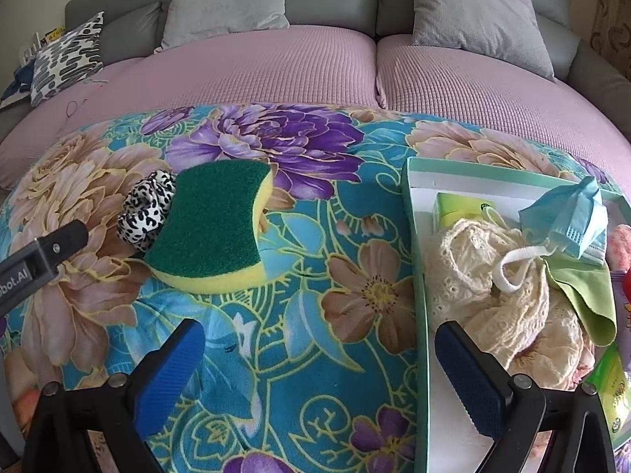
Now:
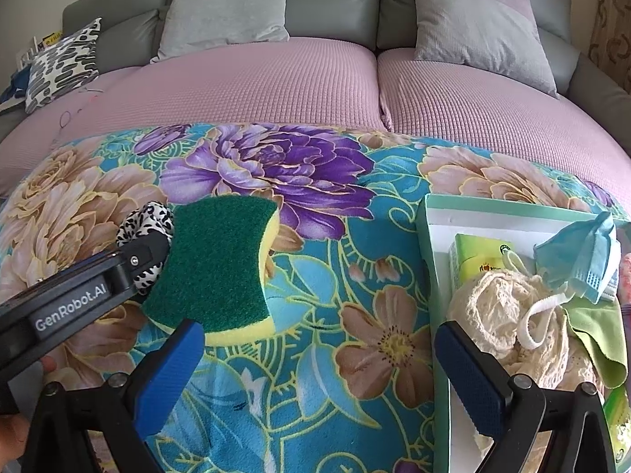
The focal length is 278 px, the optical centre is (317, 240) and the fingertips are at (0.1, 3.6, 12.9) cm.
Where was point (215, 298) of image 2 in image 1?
[212, 245]
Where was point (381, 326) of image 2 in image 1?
[365, 274]
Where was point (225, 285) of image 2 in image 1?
[221, 235]
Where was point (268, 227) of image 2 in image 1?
[262, 186]
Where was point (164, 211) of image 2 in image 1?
[166, 175]
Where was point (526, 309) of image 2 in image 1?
[503, 255]
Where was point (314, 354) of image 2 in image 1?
[301, 299]
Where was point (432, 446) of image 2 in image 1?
[415, 394]
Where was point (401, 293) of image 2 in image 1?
[384, 246]
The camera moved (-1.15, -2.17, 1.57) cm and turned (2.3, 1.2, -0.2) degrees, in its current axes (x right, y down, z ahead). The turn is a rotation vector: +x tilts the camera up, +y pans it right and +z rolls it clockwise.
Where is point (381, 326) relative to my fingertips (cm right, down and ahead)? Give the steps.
Match in image 1: (365, 274)
Lens distortion: too large to triangulate
Depth by eye ≈ 15.5 cm
Right of the camera ≈ 3.8 cm
Down from the camera ≈ 5.0 cm
From the fingertips = (right, down, depth) - fingertips = (3.8, 5.0, 15.5) - (0.1, 3.6, 12.9) = (3.7, 1.4, 2.6) cm
Would closing now pinch that exact spot? no
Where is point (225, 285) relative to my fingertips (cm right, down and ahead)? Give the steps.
Match in image 1: (221, 235)
Lens distortion: too large to triangulate
Depth by eye ≈ 14.0 cm
Right of the camera ≈ -4.9 cm
Down from the camera ≈ 2.4 cm
From the fingertips = (right, down, depth) - fingertips = (-4.9, 2.4, 14.0) - (0.1, 3.6, 12.9) = (-5.0, -1.2, 1.1) cm
Would closing now pinch that exact spot? maybe
